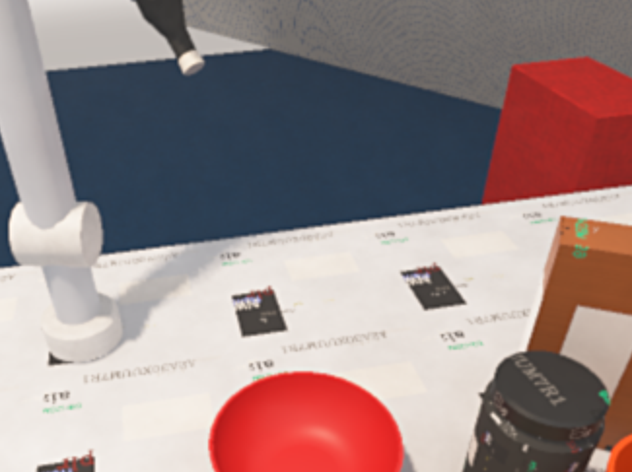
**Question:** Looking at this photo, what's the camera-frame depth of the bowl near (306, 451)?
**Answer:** 18.3 in

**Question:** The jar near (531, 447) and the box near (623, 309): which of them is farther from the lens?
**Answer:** the box

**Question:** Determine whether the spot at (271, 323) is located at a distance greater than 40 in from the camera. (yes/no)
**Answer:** no

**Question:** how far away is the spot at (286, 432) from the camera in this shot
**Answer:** 18.8 in

